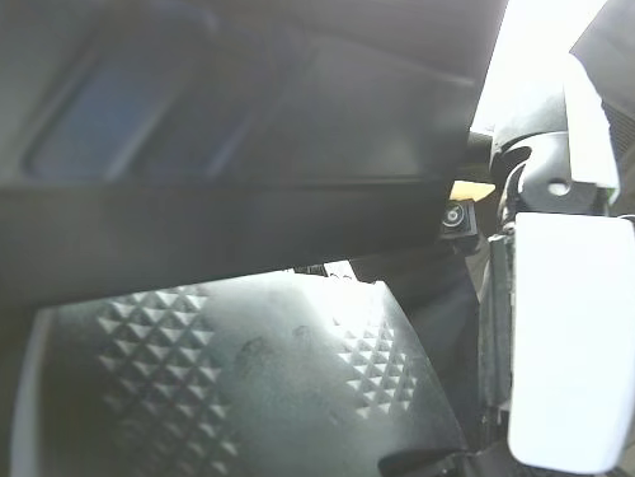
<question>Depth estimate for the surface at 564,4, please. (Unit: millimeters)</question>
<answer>about 523 mm</answer>
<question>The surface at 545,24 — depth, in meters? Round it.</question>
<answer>about 0.53 m</answer>
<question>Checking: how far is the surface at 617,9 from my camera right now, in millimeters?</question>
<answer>about 1842 mm</answer>
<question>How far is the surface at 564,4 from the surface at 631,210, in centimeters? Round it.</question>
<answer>about 208 cm</answer>
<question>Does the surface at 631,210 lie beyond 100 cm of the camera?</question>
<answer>yes</answer>
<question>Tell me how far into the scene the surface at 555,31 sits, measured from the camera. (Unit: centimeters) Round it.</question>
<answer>about 55 cm</answer>
